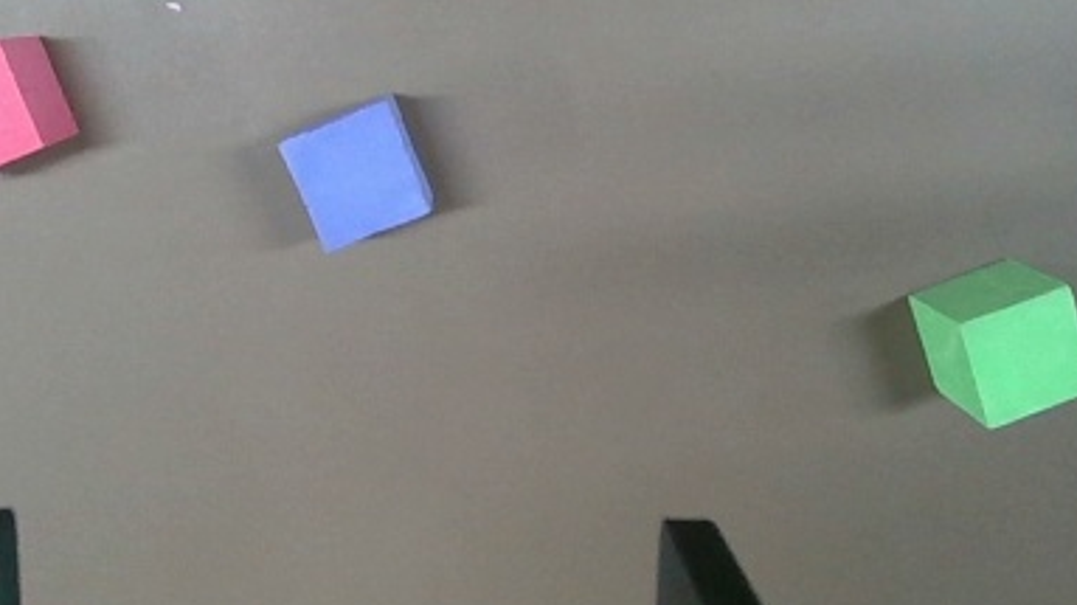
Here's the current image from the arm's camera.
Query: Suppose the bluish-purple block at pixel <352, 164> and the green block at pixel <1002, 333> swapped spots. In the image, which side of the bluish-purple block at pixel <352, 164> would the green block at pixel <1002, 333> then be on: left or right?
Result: left
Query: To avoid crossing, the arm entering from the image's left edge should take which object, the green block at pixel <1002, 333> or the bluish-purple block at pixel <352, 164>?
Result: the bluish-purple block
